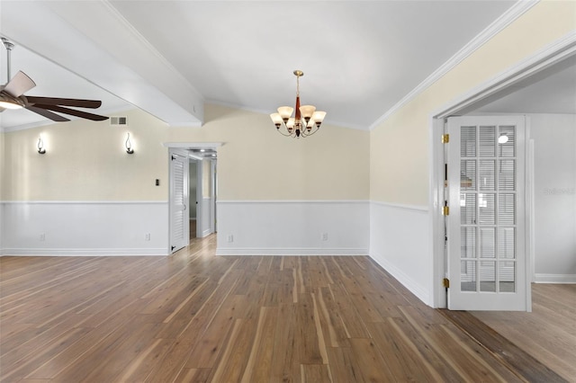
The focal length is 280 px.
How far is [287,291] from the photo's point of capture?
11.8 ft

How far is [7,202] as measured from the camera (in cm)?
570

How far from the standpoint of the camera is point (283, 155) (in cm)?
561

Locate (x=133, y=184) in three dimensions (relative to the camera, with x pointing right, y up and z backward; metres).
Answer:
(-3.17, 0.14, -5.69)

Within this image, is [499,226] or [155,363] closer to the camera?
[155,363]

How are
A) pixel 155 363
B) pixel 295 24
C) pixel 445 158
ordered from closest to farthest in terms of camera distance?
pixel 155 363
pixel 295 24
pixel 445 158

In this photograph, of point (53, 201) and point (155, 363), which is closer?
point (155, 363)

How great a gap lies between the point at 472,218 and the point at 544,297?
5.24 feet

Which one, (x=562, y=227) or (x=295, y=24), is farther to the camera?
(x=562, y=227)

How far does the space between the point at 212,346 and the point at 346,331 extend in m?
1.20

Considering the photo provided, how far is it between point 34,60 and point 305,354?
4.46 metres

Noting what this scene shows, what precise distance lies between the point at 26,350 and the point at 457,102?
4.41 m

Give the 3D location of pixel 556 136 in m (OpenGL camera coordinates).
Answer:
(3.94, 0.81, -4.06)

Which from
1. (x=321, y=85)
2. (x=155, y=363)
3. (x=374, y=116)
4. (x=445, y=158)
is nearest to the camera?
(x=155, y=363)

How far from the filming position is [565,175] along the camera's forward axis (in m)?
4.07

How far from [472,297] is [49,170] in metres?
7.58

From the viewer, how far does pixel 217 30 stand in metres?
2.80

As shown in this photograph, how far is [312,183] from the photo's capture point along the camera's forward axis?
18.5 ft

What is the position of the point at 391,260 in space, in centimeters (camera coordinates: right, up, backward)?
(166, -110, -442)

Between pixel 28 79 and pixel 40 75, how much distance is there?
189 centimetres

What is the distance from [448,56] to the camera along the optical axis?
9.00 ft

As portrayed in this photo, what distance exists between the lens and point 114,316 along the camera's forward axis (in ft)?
9.52

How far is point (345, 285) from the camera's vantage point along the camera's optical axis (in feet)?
12.6
